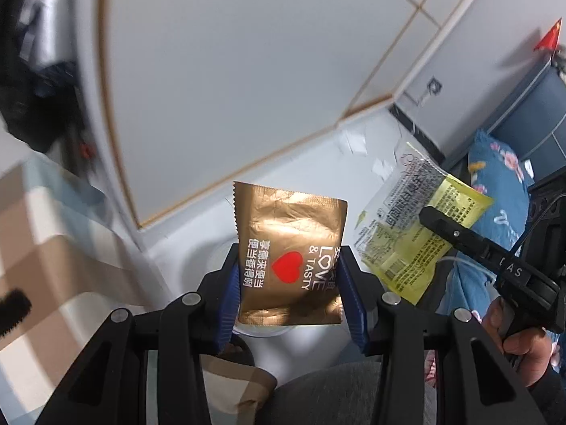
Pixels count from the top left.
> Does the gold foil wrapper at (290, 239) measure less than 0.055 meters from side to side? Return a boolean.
True
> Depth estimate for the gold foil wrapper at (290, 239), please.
4.0 inches
